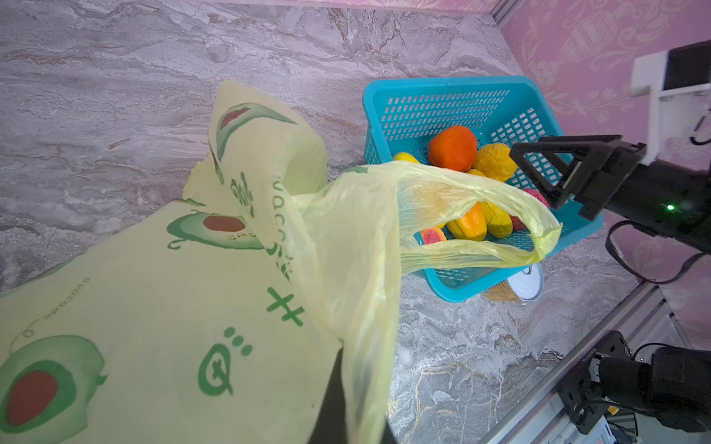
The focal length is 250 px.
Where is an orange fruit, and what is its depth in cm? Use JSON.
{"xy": [455, 144], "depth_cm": 38.6}
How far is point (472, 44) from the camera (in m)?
0.598
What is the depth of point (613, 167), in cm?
23.0
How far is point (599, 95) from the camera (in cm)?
57.2
